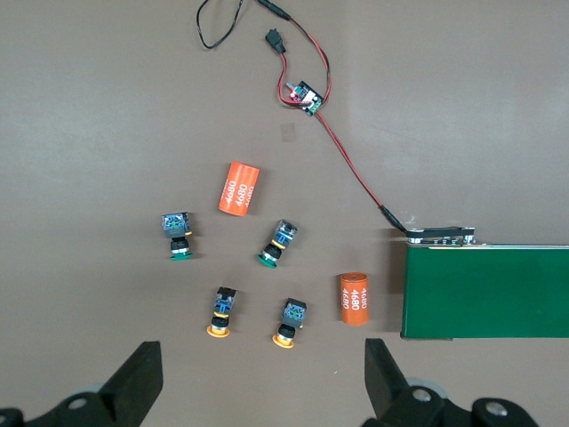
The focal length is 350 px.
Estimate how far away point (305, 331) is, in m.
0.623
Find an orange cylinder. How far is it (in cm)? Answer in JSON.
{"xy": [242, 177], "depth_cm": 54.4}
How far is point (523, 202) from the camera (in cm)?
59.9
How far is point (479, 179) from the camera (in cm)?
59.2
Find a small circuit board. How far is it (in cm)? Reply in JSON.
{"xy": [303, 93], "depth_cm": 55.8}
